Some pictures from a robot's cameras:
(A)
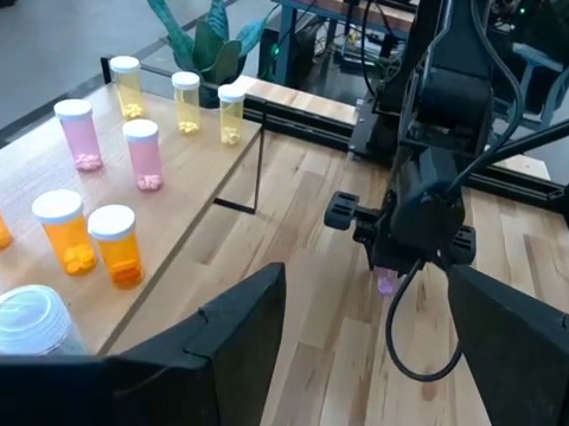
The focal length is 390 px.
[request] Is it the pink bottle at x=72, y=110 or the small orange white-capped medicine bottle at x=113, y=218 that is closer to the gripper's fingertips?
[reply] the small orange white-capped medicine bottle
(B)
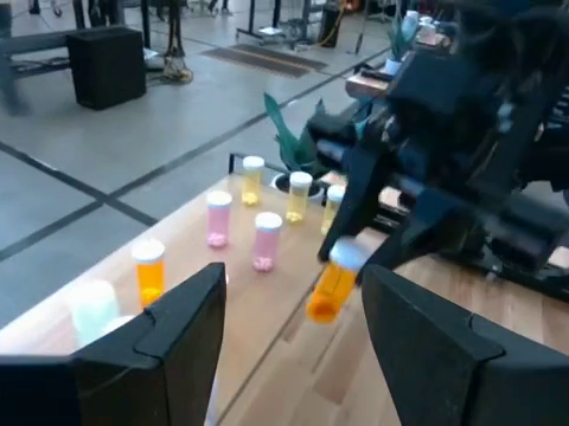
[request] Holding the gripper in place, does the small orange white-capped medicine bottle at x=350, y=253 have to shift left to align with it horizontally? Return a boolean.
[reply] true
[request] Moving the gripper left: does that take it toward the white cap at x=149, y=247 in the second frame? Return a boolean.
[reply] true
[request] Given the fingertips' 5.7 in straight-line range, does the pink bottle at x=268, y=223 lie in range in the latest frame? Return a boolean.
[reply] false
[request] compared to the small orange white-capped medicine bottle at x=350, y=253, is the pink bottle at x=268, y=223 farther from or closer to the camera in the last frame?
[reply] farther
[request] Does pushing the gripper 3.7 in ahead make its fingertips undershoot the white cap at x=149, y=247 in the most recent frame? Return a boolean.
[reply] true
